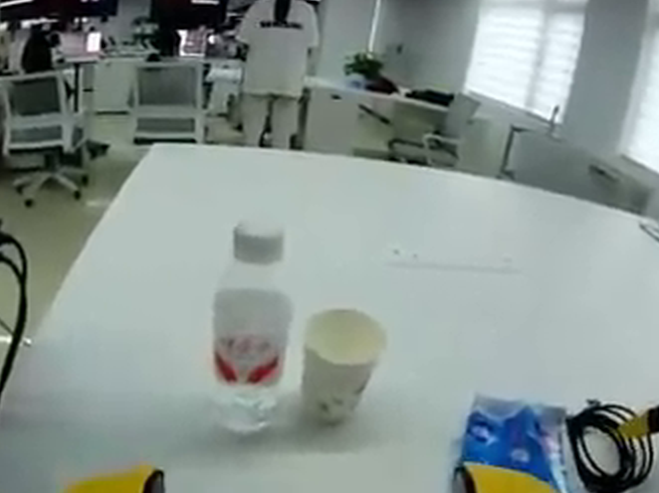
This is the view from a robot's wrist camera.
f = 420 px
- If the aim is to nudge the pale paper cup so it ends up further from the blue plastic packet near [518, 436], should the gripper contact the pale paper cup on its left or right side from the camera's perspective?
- Right.
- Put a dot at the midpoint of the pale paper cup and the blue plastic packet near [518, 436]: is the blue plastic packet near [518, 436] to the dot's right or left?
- Right.
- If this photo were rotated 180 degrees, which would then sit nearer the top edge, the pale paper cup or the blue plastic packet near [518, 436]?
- The blue plastic packet.
